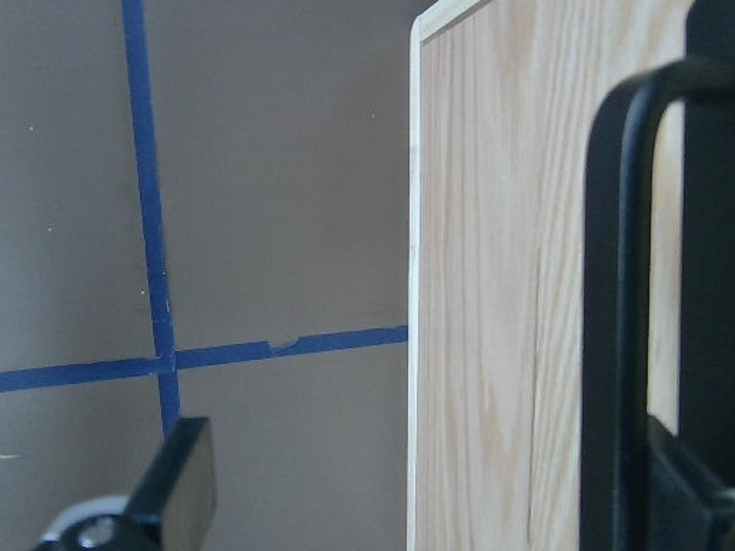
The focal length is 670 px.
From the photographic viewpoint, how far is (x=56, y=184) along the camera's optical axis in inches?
12.80

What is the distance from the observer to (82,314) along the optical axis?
33.5cm

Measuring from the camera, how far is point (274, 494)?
14.70 inches

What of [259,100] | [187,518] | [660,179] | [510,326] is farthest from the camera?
[259,100]

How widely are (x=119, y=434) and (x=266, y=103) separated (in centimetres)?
18.9

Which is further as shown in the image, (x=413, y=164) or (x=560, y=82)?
(x=413, y=164)

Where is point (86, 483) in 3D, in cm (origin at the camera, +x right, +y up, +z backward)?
(-14.6, -10.8, -34.6)

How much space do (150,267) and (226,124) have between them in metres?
0.083

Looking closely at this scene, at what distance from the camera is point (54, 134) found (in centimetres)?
32.2

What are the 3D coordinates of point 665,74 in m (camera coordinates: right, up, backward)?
(0.057, 0.039, -0.128)

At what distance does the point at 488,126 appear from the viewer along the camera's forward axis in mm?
274

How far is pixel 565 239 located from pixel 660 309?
0.048 metres

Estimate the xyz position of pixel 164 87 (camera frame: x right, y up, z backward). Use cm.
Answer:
(-10.1, 9.4, -33.3)

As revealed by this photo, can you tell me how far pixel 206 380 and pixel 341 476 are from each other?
96mm

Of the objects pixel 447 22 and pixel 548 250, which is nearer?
pixel 548 250

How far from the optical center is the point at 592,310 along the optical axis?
135 mm

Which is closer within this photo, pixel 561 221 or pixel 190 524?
pixel 190 524

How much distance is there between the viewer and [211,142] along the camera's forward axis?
34.2 centimetres

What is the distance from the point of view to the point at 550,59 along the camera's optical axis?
22.7cm

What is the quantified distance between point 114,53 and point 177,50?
30 mm

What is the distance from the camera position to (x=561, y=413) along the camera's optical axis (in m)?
0.227

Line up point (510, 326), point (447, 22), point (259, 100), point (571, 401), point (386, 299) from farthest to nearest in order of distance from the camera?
point (386, 299), point (259, 100), point (447, 22), point (510, 326), point (571, 401)

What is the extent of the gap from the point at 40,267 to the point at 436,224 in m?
0.197
